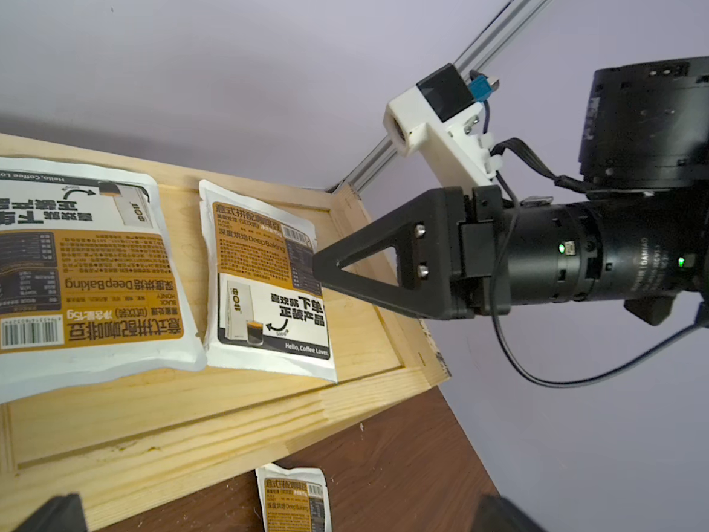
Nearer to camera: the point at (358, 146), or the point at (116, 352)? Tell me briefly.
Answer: Looks like the point at (116, 352).
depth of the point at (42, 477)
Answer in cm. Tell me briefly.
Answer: Roughly 12.8 centimeters.
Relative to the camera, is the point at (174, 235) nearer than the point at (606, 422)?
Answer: yes
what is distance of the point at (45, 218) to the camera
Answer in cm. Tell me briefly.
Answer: Maybe 15.6 centimeters.
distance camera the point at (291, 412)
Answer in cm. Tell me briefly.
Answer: Approximately 22.3 centimeters.
